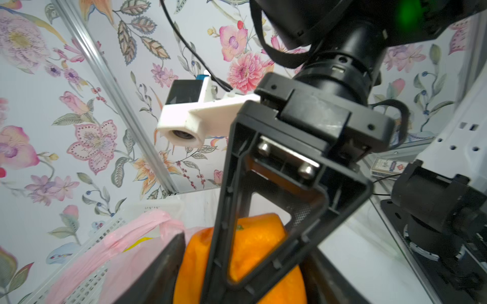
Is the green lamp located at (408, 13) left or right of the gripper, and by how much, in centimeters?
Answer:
Right by 10.2 centimeters.
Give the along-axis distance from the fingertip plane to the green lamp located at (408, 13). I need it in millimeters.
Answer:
65 millimeters.
